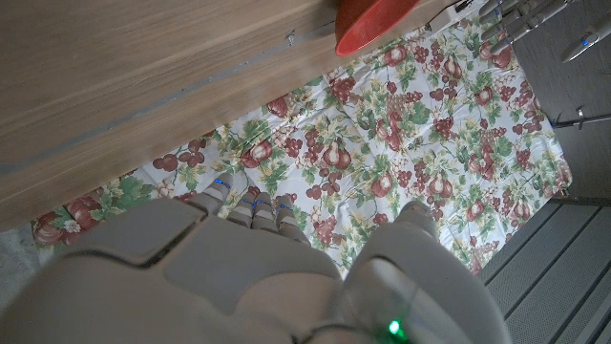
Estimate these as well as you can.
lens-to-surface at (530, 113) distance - 87.7cm
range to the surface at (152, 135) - 40.6cm
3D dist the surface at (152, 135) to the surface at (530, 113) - 133.3cm
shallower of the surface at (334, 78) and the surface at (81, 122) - the surface at (81, 122)
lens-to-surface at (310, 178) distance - 66.0cm
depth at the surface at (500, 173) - 83.8cm
